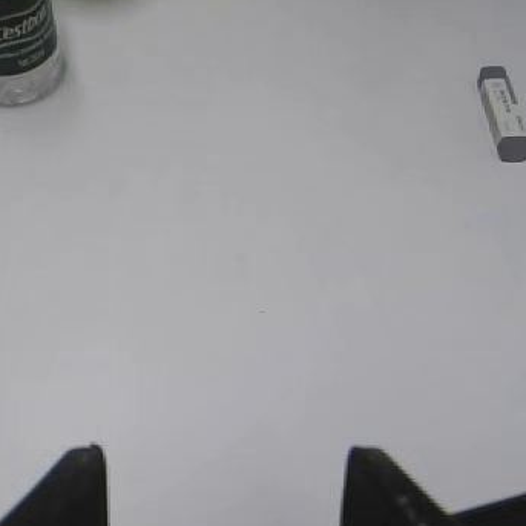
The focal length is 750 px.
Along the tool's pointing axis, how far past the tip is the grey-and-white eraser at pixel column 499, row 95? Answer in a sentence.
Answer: The gripper's remaining advance to be level with the grey-and-white eraser at pixel column 499, row 95 is 35.5 centimeters.
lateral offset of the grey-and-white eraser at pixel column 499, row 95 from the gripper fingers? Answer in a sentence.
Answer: To be in line with the grey-and-white eraser at pixel column 499, row 95, the fingertips should slide 16.4 centimeters to the right.
